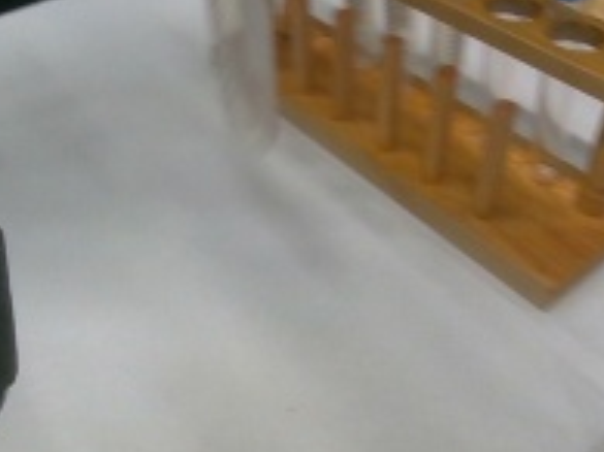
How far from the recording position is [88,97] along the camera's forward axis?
0.386 m

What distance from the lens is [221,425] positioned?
24.1cm

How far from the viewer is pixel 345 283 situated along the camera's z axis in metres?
0.287

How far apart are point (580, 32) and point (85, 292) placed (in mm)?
226

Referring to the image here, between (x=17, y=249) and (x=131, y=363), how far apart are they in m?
0.088

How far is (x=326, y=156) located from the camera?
1.133ft

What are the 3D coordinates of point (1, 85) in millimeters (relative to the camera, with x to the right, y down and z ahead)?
(-182, -85, 396)

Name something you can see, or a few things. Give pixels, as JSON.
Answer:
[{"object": "clear tube", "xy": [240, 10]}]

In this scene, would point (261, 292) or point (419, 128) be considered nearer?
point (261, 292)

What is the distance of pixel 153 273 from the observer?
0.292 metres

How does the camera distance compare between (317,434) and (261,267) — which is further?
(261,267)

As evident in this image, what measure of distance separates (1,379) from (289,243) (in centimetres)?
22.3

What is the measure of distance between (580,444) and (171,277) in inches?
6.68

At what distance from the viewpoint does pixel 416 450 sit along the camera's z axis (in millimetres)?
235

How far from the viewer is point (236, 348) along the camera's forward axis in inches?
10.41

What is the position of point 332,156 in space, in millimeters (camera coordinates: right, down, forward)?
(15, -36, 345)

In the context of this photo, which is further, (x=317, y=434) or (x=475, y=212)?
(x=475, y=212)

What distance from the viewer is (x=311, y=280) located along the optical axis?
0.288 meters
